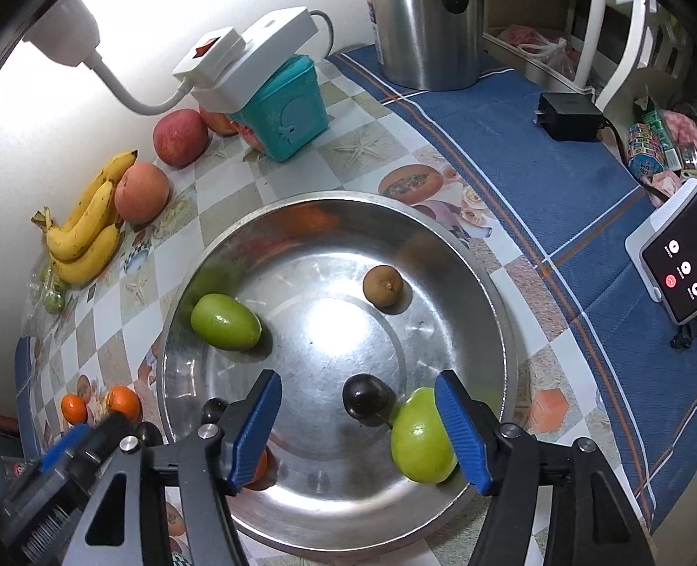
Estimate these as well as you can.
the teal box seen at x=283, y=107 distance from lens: 20.3cm.
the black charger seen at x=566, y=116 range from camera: 17.9cm.
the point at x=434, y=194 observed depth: 20.6cm.
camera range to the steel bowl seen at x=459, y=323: 16.2cm.
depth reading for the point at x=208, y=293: 19.7cm.
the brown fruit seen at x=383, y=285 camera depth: 16.8cm.
